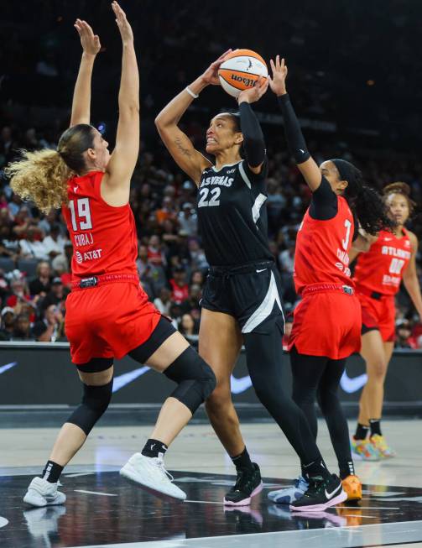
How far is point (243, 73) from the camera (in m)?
5.996
